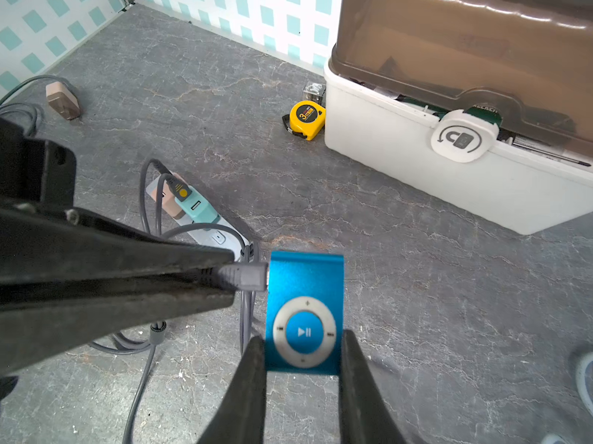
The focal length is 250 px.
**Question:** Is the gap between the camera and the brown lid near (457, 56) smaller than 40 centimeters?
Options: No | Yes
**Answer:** Yes

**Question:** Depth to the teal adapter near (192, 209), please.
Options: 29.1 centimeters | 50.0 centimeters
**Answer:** 29.1 centimeters

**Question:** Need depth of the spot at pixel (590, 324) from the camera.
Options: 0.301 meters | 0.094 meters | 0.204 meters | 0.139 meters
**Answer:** 0.301 meters

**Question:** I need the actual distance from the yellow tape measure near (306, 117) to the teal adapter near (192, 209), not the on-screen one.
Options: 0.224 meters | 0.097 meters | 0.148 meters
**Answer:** 0.224 meters

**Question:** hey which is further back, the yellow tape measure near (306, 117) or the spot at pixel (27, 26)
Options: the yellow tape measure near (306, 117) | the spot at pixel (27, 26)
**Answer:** the spot at pixel (27, 26)

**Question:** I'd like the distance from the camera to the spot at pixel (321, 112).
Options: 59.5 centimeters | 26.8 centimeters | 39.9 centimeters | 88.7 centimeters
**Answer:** 39.9 centimeters

